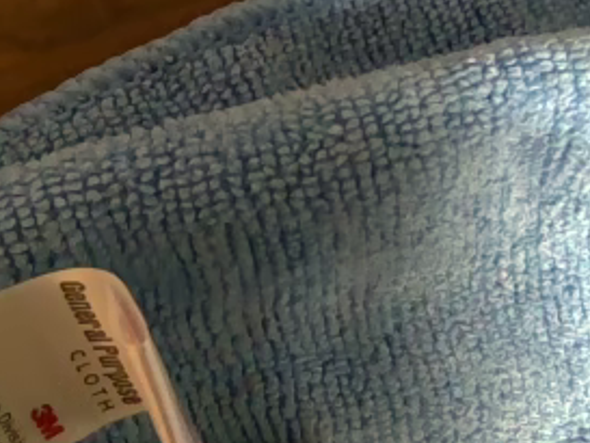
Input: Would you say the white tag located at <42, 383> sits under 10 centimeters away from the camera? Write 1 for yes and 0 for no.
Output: 1
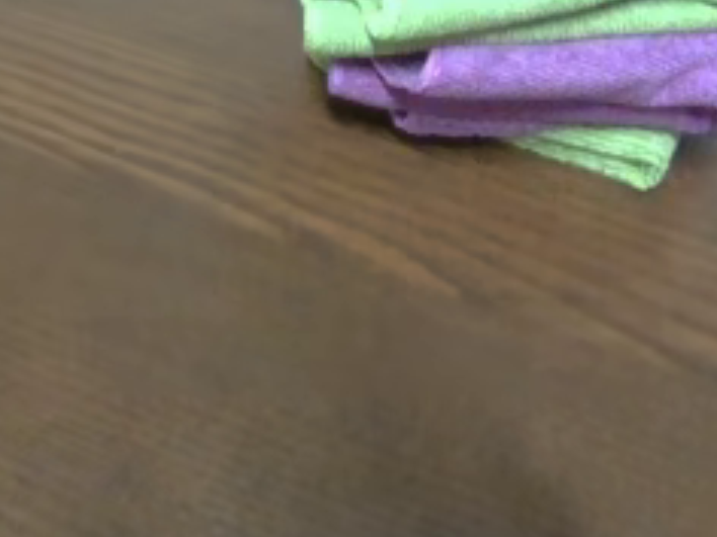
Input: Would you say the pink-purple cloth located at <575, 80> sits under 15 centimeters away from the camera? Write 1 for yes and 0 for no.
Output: 0
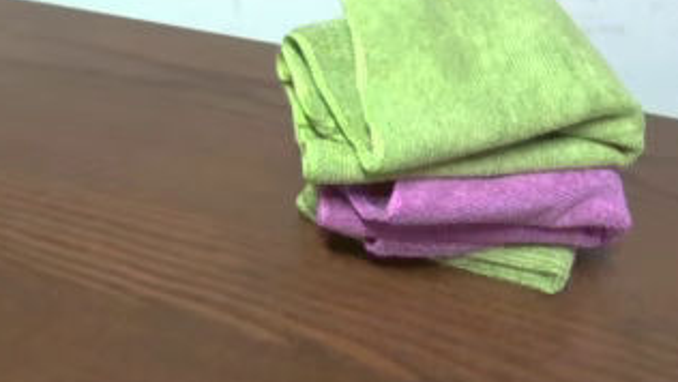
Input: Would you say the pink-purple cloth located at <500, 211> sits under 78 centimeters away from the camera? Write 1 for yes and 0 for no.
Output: 1
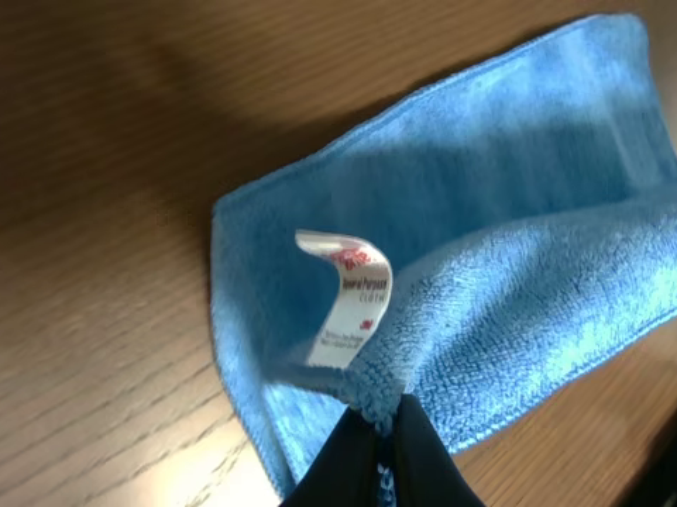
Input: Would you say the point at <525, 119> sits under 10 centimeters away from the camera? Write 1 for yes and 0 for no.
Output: 0
